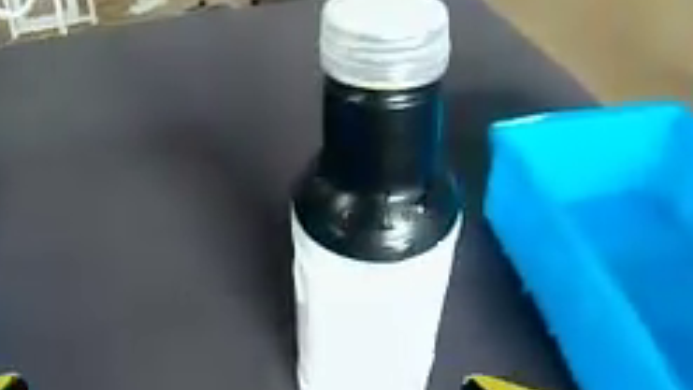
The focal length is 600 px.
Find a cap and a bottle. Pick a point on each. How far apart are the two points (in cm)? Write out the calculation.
Cap: at (388, 35), depth ≈ 16.3 cm
Bottle: at (374, 209), depth ≈ 19.1 cm
Difference in the image plane ≈ 5.1 cm
Depth difference = 19.1 - 16.3 = 2.8 cm
Distance = sqrt(difference in the image plane^2 + depth difference^2) = sqrt(5.1^2 + 2.8^2) = 5.8 cm
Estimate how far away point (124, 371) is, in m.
0.31
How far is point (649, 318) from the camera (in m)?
0.29
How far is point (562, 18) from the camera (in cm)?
252.2
